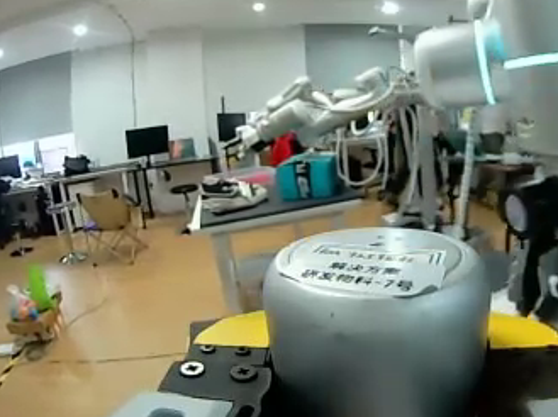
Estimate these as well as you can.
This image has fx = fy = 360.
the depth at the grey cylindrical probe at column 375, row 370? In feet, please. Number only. 0.2
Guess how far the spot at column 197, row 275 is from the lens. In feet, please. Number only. 9.4
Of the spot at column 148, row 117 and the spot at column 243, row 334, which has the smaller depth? spot at column 243, row 334
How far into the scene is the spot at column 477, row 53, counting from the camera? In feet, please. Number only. 1.0
